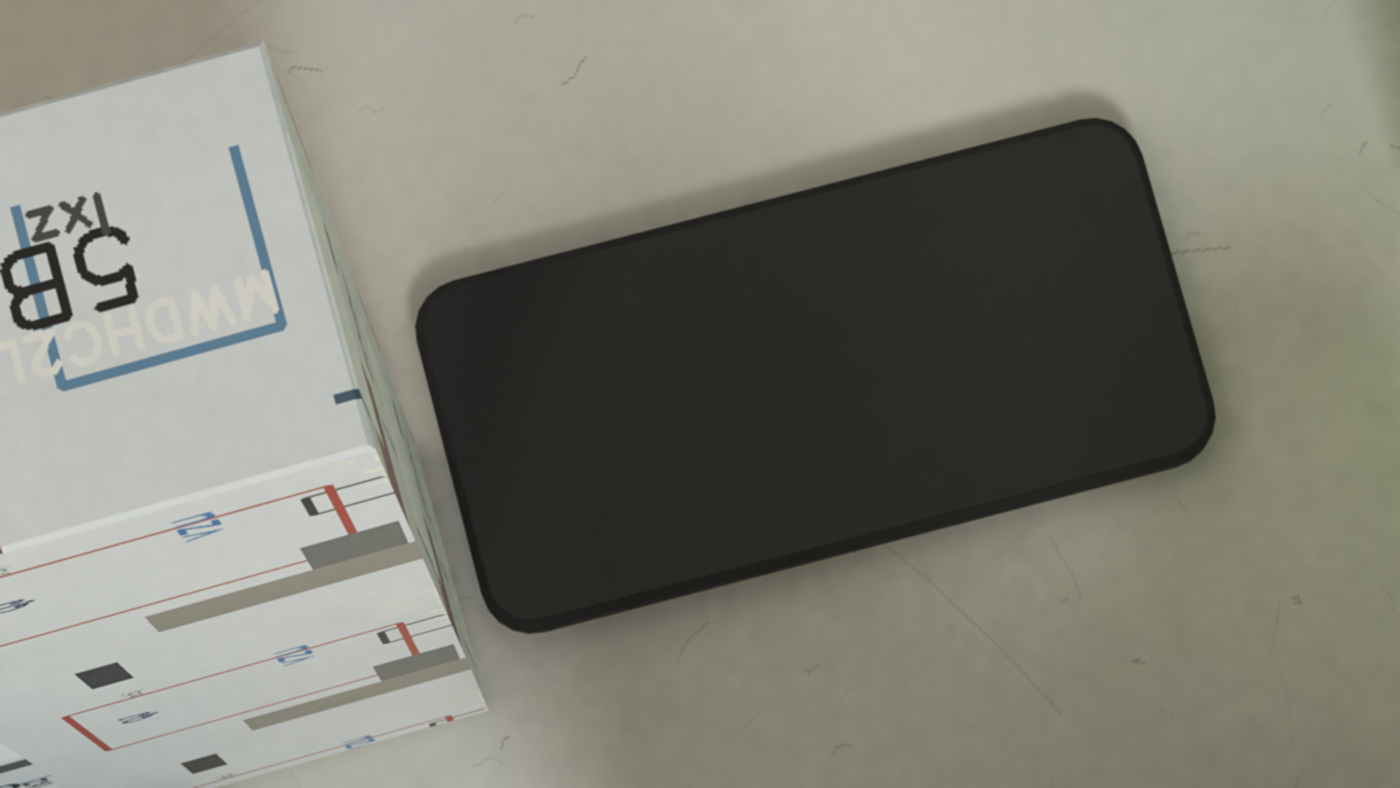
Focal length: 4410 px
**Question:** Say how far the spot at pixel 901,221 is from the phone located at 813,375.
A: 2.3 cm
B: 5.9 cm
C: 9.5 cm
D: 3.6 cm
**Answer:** D: 3.6 cm

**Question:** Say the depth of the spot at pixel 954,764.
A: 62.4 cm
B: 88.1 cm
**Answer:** B: 88.1 cm

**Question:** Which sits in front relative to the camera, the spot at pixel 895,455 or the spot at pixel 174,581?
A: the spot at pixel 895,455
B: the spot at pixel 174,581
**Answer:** B: the spot at pixel 174,581

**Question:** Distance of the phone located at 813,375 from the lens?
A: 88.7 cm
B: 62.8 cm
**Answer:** A: 88.7 cm

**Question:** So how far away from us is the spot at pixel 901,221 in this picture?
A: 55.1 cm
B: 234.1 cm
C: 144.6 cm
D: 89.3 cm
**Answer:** D: 89.3 cm

